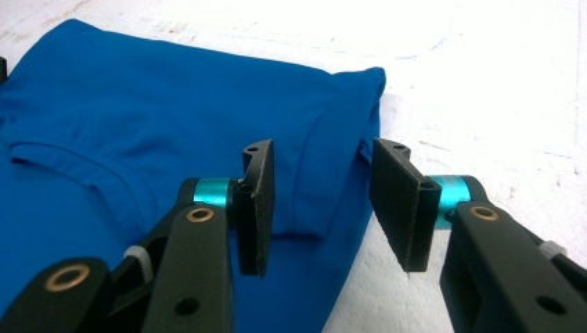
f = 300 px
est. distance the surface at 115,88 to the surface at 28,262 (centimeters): 12.0
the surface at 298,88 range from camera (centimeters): 18.5
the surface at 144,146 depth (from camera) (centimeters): 17.6
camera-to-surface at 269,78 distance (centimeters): 19.3
